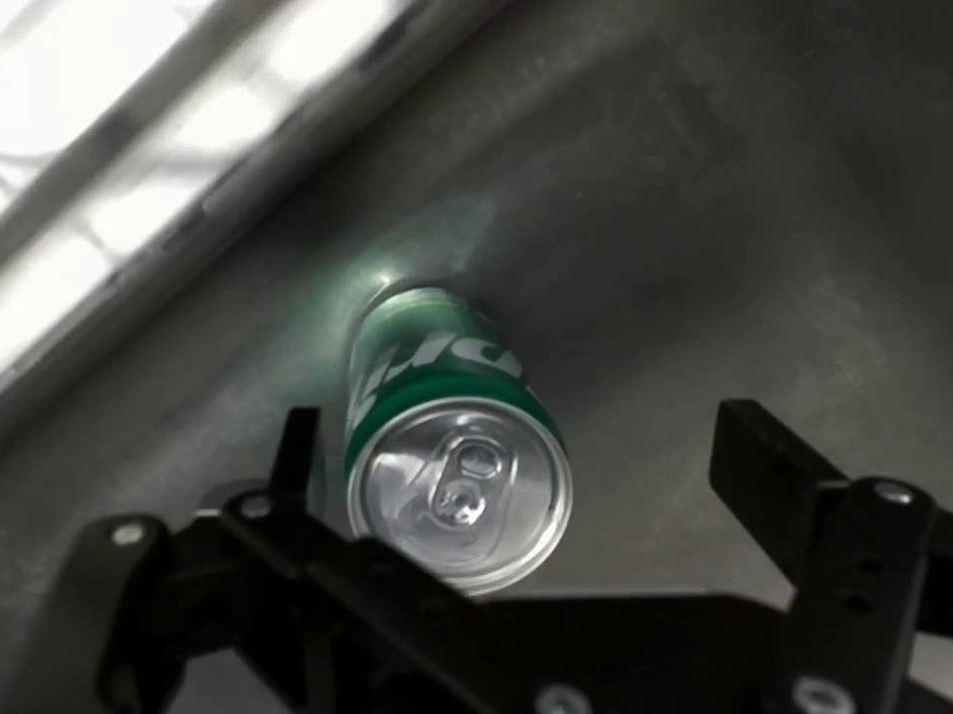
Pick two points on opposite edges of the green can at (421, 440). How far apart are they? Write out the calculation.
Actual size ≈ 5.2 cm
Opposite edges: (344, 440), (563, 440)
Size in pixels = 563 - 344 = 219 px
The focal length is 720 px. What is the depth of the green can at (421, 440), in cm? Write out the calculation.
Distance = focal length · actual size / size in pixels = 720 · 5.2 / 219 = 17.1 cm
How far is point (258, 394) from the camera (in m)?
0.272
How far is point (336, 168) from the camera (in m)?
0.244
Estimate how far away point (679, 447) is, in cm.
28.3
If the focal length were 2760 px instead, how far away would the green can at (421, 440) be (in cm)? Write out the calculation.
Distance = focal length · actual size / size in pixels = 2760 · 5.2 / 219 = 65.5 cm
